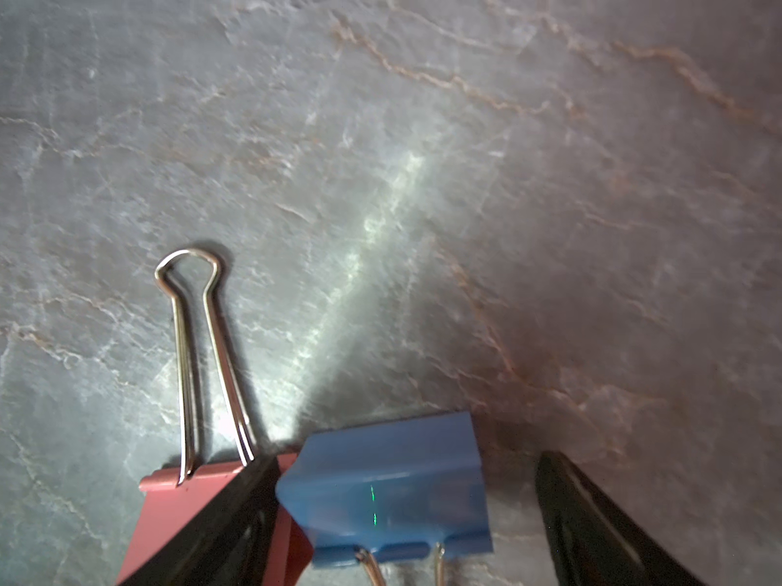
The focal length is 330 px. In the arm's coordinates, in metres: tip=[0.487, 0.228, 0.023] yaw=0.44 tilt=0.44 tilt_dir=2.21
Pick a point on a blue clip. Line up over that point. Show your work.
Blue clip: at (388, 486)
Spot straight below the gripper: (405, 476)
Gap right in the picture ≈ -0.003 m
Gap up in the picture ≈ 0.006 m (measured in the arm's xy plane; from this camera angle, the point appears below the landing spot)
Picture right, in the arm's axes = (cos(yaw), sin(yaw)) = (cos(0.44), sin(0.44)) = (0.905, 0.426)
Picture up, in the arm's axes = (-sin(yaw), cos(yaw)) = (-0.426, 0.905)
Move = gap right × picture right + gap up × picture up = -0.003 × (0.905, 0.426) + 0.006 × (-0.426, 0.905) = (-0.005, 0.004) m
Target = tip + move = (0.487, 0.228) + (-0.005, 0.004) = (0.482, 0.232) m
Length of the move = √((-0.005)² + 0.004²) = 0.006 m
Lined up to begin with (within 0.02 m)? 0.006 < 0.02, so yes
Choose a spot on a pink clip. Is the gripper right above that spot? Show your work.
Pink clip: at (179, 508)
Spot straight below the gripper: (405, 476)
Gap right in the picture ≈ -0.070 m
Gap up in the picture ≈ -0.013 m
Picture right, in the arm's axes = (cos(yaw), sin(yaw)) = (cos(0.44), sin(0.44)) = (0.905, 0.426)
Picture up, in the arm's axes = (-sin(yaw), cos(yaw)) = (-0.426, 0.905)
Move = gap right × picture right + gap up × picture up = -0.070 × (0.905, 0.426) + (-0.013) × (-0.426, 0.905) = (-0.058, -0.042) m
Target = tip + move = (0.487, 0.228) + (-0.058, -0.042) = (0.429, 0.186) m
Length of the move = √((-0.058)² + (-0.042)²) = 0.072 m
Lined up (within 0.02 m)? 0.072 ≥ 0.02, so no
